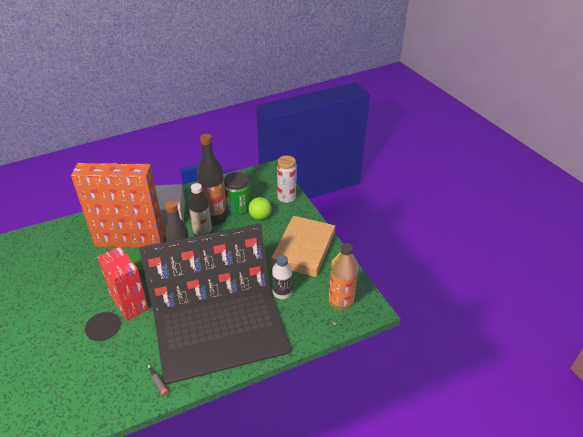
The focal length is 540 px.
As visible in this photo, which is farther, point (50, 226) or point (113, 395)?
point (50, 226)

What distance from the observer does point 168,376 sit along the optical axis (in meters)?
1.277

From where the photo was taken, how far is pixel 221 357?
4.322 ft

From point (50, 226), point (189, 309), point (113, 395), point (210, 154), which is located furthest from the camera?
point (50, 226)

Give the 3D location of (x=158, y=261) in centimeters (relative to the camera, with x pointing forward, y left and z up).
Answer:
(136.7, 33.4, -10.9)

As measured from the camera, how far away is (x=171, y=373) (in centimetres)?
128.3

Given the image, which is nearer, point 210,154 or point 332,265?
point 332,265

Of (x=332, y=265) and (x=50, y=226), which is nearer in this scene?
(x=332, y=265)

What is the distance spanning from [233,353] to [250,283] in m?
0.206

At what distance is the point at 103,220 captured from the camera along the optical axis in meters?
1.542

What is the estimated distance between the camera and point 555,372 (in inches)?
92.87

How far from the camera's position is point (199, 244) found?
138.2 centimetres

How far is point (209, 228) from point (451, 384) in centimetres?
133.4

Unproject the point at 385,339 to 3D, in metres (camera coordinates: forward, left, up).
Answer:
(2.483, -0.430, -0.552)

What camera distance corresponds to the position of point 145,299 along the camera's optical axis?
140.7cm

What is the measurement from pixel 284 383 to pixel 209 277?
1063 mm

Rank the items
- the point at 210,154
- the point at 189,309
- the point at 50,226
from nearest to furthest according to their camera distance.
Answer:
the point at 189,309 → the point at 210,154 → the point at 50,226

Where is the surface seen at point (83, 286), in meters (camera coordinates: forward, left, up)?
(1.498, 0.576, -0.188)

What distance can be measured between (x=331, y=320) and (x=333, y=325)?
0.68 inches

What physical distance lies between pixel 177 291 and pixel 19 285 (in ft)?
1.526

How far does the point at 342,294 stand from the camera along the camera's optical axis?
1398 millimetres

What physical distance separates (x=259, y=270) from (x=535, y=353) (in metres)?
1.597

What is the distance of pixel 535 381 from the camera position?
2328 mm
